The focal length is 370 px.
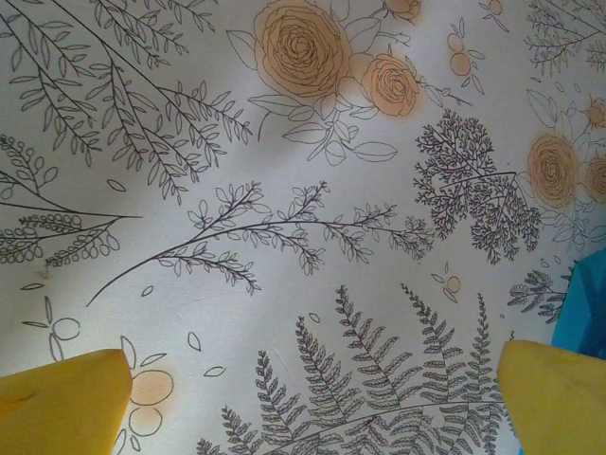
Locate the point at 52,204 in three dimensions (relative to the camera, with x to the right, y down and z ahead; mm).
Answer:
(-74, -7, 106)

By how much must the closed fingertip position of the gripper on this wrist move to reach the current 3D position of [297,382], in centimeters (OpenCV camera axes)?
(-0.5, 2.1, 3.9)

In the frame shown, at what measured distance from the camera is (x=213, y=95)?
126 millimetres

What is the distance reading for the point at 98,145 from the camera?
0.112 metres

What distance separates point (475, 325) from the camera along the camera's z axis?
0.167 metres

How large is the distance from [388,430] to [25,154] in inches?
6.21

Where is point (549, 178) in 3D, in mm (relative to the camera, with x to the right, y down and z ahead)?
(128, -26, 192)

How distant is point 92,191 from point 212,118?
0.146 feet

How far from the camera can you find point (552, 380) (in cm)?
7.4

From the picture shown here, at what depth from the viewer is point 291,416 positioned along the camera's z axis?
0.131m

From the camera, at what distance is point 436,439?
6.09 inches

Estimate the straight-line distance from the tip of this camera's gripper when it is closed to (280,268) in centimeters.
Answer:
4.5

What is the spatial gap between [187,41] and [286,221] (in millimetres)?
70

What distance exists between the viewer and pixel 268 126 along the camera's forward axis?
0.438 feet

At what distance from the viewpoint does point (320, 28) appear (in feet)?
0.473

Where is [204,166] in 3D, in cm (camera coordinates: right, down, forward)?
(-3.4, -2.1, 12.4)

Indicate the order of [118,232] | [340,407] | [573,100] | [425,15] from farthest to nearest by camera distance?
[573,100] > [425,15] > [340,407] > [118,232]

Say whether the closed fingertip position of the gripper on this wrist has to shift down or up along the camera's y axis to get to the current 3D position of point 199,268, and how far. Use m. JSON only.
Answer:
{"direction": "up", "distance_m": 0.021}

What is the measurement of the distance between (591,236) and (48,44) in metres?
0.260

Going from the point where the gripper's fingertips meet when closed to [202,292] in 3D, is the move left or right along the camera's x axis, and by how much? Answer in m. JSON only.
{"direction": "left", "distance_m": 0.036}

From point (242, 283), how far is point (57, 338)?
0.056 m

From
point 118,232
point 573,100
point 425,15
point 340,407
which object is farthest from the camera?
point 573,100

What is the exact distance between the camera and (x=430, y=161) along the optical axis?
6.36 inches

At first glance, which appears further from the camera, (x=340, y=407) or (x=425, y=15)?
(x=425, y=15)

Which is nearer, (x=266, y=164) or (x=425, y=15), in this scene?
(x=266, y=164)

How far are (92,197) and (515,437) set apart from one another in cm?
20.5
